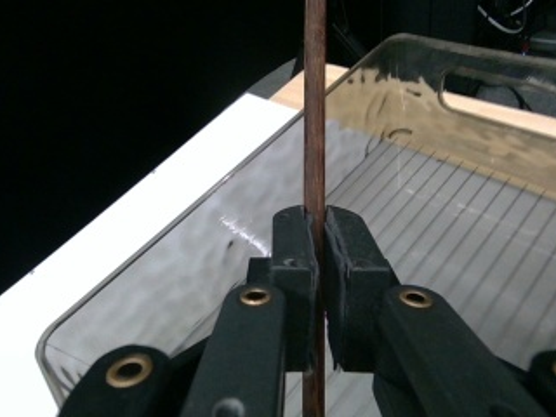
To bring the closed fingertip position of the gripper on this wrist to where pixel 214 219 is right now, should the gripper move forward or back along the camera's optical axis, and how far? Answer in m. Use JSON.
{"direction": "forward", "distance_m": 0.089}

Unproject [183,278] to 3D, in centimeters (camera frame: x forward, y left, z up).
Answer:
(20.3, 5.1, -3.8)

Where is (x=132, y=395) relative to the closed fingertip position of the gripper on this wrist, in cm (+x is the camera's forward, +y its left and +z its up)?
(-6.2, 2.8, -1.8)

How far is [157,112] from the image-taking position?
2.435 feet

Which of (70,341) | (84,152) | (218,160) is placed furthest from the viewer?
(84,152)

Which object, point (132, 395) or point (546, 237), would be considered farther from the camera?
point (546, 237)

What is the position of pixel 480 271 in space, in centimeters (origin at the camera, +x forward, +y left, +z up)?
(20.3, -10.9, -3.4)

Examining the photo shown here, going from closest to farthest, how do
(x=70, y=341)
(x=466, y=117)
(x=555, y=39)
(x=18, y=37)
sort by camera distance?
1. (x=70, y=341)
2. (x=466, y=117)
3. (x=18, y=37)
4. (x=555, y=39)

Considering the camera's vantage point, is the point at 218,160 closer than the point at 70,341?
No

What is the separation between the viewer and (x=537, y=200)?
0.725 feet

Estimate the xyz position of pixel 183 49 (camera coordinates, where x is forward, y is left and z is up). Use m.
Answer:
(0.746, 0.188, 0.316)

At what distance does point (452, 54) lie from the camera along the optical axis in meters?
0.221

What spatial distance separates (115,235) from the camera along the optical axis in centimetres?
29.8

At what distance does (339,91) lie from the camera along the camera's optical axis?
0.226 metres

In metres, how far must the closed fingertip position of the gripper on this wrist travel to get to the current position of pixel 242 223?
0.110

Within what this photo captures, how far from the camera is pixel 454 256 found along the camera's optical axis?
0.698 feet

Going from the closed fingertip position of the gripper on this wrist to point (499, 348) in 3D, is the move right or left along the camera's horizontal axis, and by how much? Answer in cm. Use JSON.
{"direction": "right", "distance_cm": 9.6}

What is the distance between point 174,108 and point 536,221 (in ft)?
2.287

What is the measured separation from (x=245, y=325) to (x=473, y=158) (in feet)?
0.782

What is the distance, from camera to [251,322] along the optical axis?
0.061 m

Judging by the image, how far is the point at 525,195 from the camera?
0.226m

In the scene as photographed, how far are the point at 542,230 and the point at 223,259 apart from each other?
0.180 m

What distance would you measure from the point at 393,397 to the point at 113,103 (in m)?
0.715

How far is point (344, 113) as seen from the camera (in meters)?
0.241

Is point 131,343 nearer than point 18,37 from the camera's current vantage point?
Yes

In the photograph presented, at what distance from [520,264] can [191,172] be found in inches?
9.58

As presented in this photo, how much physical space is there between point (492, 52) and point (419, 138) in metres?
0.079
